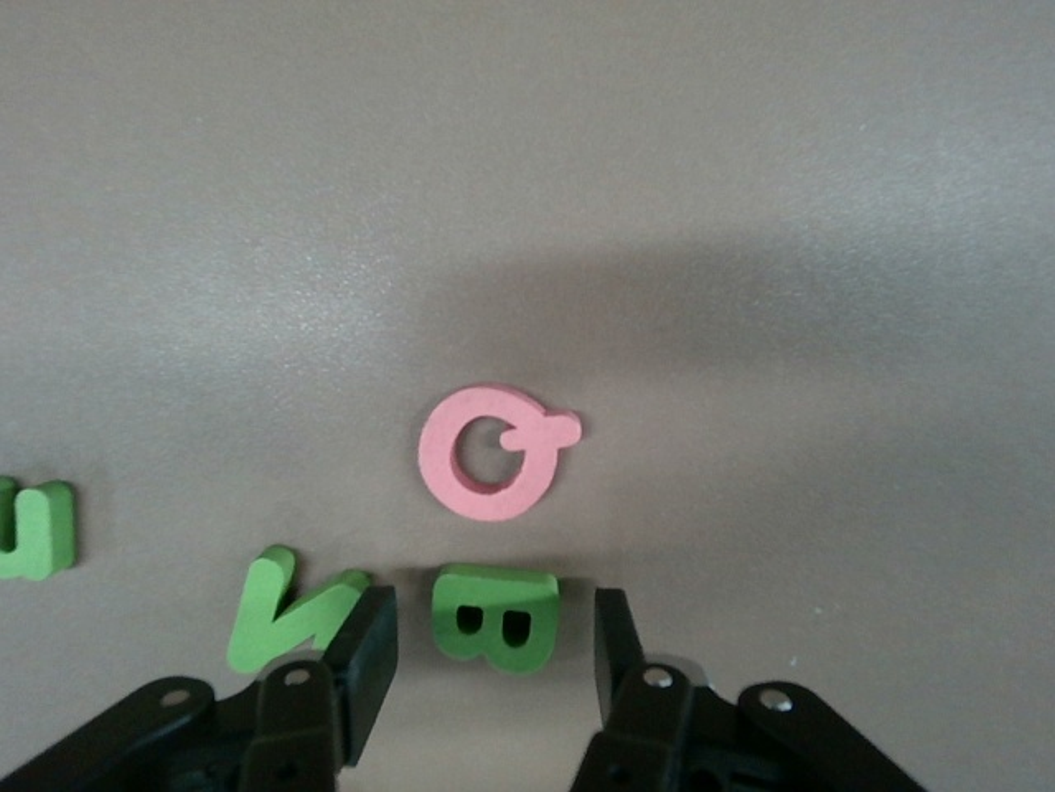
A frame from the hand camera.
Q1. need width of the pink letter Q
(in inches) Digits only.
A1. 1.3

